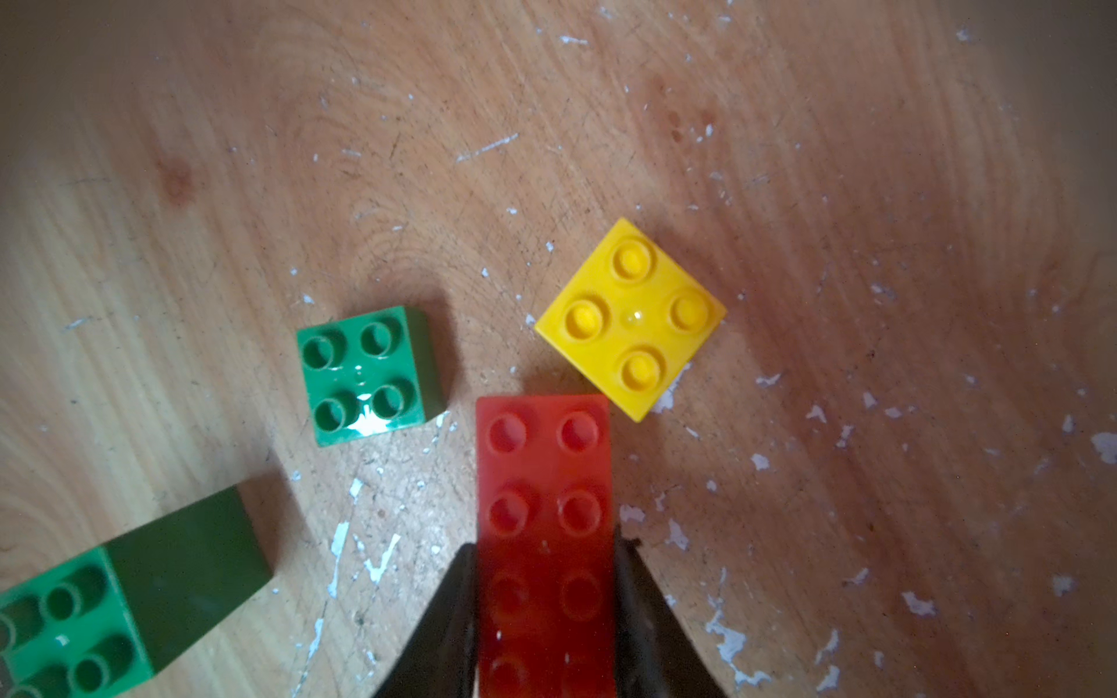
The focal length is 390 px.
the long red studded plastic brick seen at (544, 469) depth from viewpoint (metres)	0.09
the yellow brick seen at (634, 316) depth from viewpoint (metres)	0.09
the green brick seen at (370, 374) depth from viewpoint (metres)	0.11
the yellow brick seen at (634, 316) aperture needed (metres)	0.03
